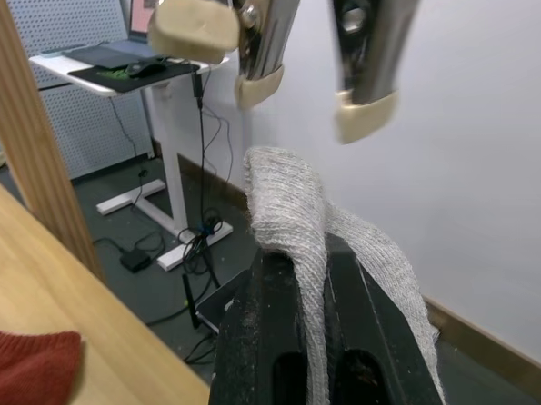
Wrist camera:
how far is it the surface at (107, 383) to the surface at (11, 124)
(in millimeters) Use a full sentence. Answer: The surface at (107, 383) and the surface at (11, 124) are 243 mm apart.
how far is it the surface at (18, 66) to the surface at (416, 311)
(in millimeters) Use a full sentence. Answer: The surface at (18, 66) and the surface at (416, 311) are 352 mm apart.
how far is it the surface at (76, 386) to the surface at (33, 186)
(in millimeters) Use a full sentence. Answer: The surface at (76, 386) and the surface at (33, 186) are 218 mm apart.
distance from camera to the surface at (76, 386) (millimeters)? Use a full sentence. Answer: The camera is separated from the surface at (76, 386) by 211 mm.
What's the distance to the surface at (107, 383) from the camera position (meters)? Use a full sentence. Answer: In this image, the depth of the surface at (107, 383) is roughly 0.210 m.
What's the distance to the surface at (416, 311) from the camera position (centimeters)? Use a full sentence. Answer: The estimated depth of the surface at (416, 311) from the camera is 9.4 cm.
